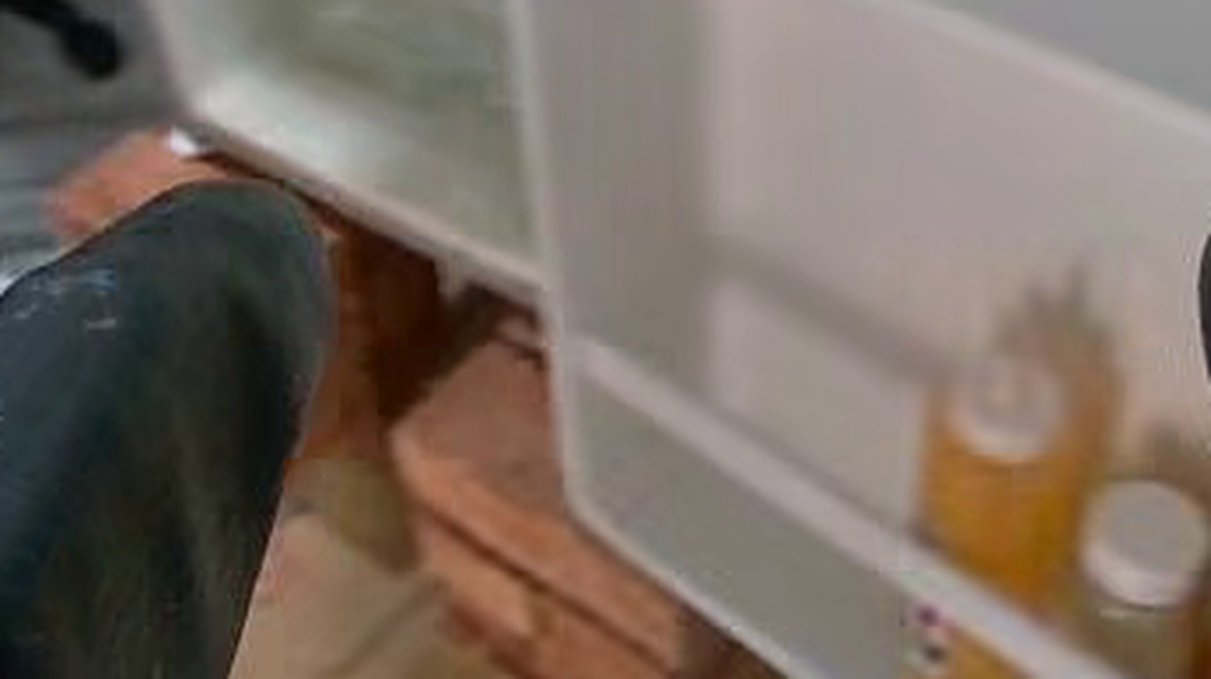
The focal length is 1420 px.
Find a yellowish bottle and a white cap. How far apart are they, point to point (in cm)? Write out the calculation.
Yellowish bottle: at (1006, 442), depth ≈ 48.2 cm
White cap: at (1146, 537), depth ≈ 46.9 cm
Offset across the image ≈ 5.3 cm
Depth offset = 48.2 − 46.9 = 1.3 cm
Distance = √(offset across the image² + depth offset²) = √(5.3² + 1.3²) = 5.5 cm
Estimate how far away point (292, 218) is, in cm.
9.9
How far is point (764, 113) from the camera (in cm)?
54.4
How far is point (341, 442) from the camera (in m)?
1.025
